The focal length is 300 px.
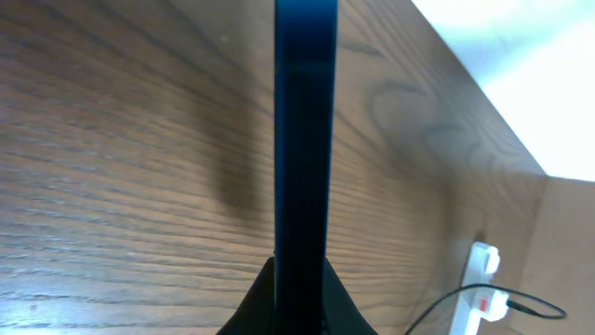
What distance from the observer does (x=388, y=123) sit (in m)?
0.29

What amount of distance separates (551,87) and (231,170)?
0.42 meters

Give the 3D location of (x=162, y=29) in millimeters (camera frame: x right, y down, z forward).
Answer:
(-69, -69, 150)

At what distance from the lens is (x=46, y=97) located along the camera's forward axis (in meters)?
0.13

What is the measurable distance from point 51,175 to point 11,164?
13mm

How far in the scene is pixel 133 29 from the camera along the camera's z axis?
0.14 m

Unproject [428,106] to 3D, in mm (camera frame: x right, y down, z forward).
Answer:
(141, -67, 331)

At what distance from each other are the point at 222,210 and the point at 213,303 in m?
0.06

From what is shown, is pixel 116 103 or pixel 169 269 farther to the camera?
pixel 169 269

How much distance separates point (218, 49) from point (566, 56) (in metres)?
0.35

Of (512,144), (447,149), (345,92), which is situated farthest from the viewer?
(512,144)

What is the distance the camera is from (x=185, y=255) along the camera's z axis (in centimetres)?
17.7

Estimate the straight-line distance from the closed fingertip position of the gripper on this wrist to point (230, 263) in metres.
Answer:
0.12

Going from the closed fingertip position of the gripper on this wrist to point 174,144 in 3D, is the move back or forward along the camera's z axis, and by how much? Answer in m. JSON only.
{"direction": "forward", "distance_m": 0.068}

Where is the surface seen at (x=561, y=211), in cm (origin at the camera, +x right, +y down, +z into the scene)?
(67.3, 11.3, 76.6)

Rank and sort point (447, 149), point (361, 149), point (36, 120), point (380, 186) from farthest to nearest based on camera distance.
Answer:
1. point (447, 149)
2. point (380, 186)
3. point (361, 149)
4. point (36, 120)

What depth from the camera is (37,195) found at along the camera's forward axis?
12.9cm

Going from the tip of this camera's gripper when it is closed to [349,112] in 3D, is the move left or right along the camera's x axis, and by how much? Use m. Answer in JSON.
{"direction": "right", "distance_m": 0.042}

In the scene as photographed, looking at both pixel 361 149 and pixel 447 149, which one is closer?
pixel 361 149

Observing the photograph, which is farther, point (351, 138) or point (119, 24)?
point (351, 138)

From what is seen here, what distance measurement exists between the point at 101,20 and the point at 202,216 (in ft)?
0.36

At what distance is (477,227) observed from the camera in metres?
0.50

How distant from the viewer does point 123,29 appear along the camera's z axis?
13.9cm

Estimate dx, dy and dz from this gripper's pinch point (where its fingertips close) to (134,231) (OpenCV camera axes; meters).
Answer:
(-0.085, -0.001, 0.061)

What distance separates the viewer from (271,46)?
19.2 centimetres

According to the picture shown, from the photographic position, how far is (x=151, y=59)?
14.9 centimetres

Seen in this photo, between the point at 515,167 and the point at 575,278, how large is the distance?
380 millimetres
